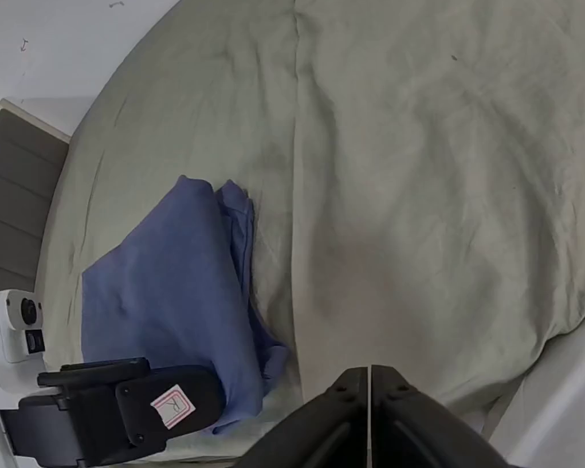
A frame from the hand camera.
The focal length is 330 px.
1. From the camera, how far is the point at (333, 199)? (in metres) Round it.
0.21 metres.
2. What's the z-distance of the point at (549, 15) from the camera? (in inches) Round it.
6 inches.
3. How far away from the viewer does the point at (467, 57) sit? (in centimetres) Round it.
18 centimetres.
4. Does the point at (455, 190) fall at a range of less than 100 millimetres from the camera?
No.
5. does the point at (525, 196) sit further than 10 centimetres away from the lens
Yes.
